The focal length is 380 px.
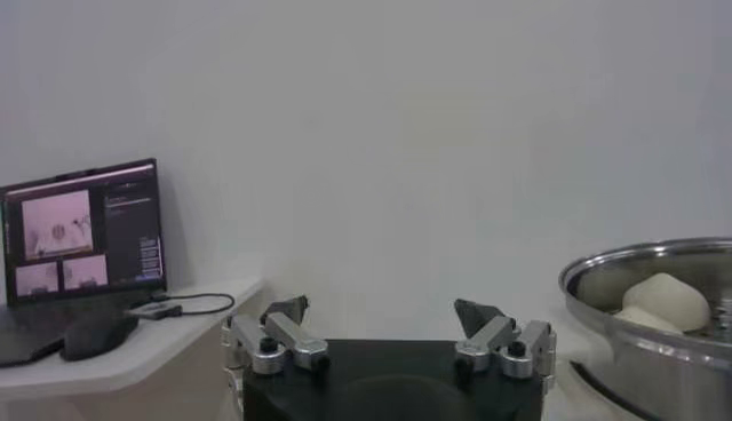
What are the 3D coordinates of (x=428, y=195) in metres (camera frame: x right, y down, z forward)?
(0.107, -0.030, 0.665)

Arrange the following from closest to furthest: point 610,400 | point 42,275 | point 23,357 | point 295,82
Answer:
point 610,400 → point 23,357 → point 295,82 → point 42,275

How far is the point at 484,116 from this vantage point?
639 mm

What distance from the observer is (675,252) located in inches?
17.13

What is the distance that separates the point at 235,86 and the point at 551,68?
0.562 meters

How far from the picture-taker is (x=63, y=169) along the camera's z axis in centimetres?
78.5

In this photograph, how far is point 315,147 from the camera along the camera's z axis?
691mm

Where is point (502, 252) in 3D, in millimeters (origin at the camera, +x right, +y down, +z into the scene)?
(233, 70, 651)

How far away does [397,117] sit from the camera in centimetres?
66.3

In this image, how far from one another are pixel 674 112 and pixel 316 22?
0.613 m

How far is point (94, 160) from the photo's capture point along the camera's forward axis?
0.770 m

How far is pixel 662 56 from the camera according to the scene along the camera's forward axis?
58.5cm

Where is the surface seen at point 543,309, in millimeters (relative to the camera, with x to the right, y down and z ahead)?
(304, 168, 646)

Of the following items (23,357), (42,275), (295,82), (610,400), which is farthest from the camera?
(42,275)

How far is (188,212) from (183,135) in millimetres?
150

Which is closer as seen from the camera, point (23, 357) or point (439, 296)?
point (23, 357)

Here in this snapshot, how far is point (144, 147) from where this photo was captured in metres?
0.748

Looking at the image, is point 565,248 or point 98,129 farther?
point 98,129

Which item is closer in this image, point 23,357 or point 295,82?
point 23,357

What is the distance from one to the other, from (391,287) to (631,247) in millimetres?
375

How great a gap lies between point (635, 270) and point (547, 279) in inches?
8.09

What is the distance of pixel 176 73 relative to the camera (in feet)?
2.389

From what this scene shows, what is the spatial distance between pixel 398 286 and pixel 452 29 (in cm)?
45.6
